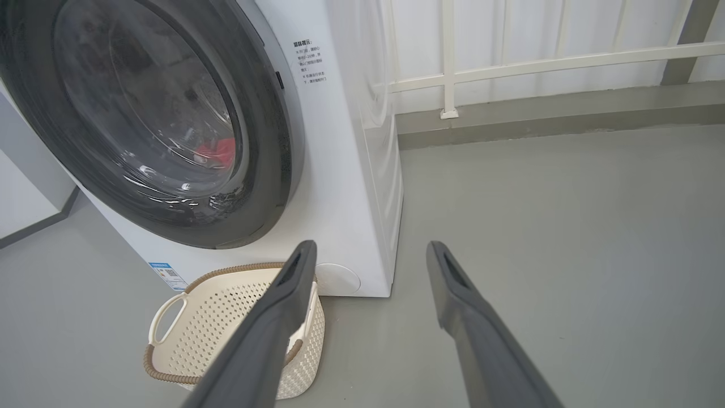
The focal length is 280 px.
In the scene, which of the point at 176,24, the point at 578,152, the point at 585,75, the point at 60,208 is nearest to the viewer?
the point at 176,24

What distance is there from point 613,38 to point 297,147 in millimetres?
1231

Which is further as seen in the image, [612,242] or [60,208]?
[60,208]

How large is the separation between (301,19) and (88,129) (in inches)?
16.33

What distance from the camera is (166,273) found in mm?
669

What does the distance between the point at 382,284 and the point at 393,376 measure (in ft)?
0.501

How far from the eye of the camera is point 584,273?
1.754 ft

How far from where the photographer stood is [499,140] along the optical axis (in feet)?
3.428

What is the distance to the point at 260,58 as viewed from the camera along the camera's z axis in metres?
0.287

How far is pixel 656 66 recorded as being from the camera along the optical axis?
3.222 ft

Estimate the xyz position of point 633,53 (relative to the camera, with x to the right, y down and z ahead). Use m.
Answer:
(0.949, -0.534, 0.909)

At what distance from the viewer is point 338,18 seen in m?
0.316

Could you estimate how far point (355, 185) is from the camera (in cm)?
40.8

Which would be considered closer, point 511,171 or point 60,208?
point 511,171

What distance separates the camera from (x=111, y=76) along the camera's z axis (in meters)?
0.442

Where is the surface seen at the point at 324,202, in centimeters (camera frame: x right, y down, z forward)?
(-5.9, -0.6, 43.9)

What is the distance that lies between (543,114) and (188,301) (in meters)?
1.227

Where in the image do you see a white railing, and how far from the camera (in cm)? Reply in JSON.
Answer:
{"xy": [509, 63], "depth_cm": 103.5}
